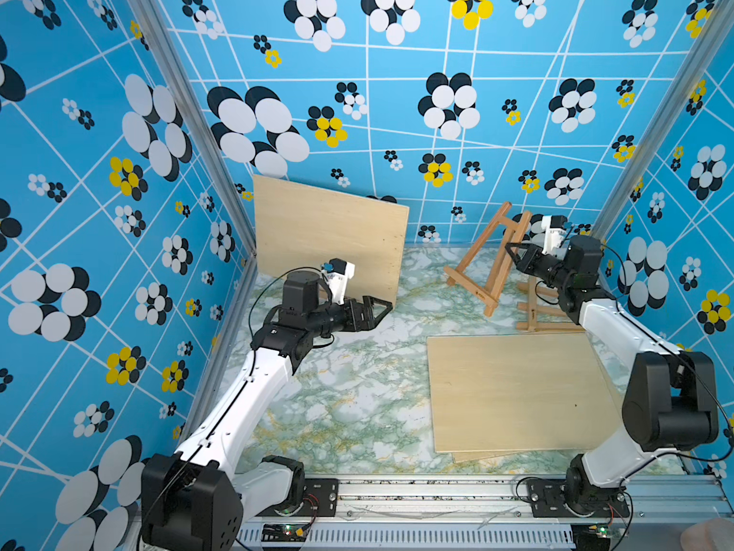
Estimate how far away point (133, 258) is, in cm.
72.3
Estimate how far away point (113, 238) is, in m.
0.696
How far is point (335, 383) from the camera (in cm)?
92.6
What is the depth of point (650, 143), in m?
0.936
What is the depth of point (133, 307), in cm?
73.1
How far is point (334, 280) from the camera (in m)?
0.707
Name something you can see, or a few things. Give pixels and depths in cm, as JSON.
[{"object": "pink round object", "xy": [711, 536], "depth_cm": 69.6}]
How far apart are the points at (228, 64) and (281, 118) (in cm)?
15.7
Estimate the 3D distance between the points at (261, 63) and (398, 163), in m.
0.417
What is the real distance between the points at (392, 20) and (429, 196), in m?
0.476
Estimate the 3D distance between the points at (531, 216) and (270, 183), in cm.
68.3
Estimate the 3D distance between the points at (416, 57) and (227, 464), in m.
0.875
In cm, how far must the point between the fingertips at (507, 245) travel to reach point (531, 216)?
8.9
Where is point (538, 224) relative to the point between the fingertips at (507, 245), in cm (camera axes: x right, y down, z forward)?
4.8, -4.2, -7.3
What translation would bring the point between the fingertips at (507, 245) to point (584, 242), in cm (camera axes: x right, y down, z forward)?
9.8, 0.9, -18.0
